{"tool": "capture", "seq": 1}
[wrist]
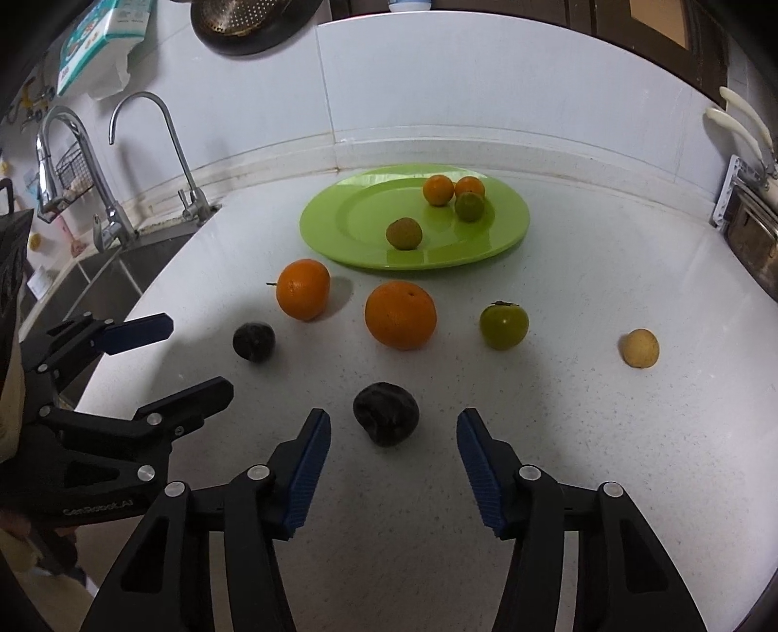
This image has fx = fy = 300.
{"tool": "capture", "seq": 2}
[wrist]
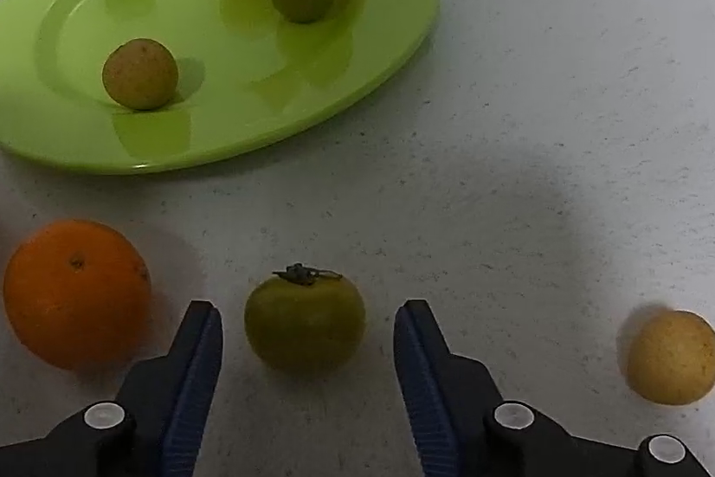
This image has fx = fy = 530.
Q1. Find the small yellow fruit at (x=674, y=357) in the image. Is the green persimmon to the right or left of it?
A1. left

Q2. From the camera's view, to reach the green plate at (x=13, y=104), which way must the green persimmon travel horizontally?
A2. left

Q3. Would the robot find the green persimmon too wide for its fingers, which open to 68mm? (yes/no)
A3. no

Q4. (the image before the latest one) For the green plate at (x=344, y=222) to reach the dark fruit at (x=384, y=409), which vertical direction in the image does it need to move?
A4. down

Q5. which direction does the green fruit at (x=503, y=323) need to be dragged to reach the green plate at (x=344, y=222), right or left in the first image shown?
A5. left

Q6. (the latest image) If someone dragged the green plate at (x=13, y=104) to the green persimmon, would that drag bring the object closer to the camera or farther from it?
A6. closer

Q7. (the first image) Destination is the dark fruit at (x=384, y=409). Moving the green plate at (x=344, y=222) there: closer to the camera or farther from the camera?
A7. closer

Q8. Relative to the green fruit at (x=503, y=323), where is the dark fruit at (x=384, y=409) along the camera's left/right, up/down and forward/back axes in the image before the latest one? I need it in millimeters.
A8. 65 left, then 39 down, then 29 back

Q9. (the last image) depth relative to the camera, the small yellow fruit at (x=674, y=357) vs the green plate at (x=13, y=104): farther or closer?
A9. closer

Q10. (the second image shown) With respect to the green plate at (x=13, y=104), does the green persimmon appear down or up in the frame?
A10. down

